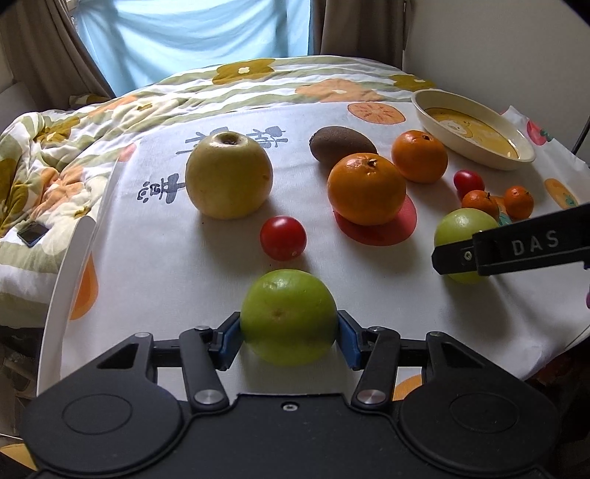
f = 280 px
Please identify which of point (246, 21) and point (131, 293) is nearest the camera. point (131, 293)
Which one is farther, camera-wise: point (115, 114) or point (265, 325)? point (115, 114)
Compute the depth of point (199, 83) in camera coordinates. 95.7 centimetres
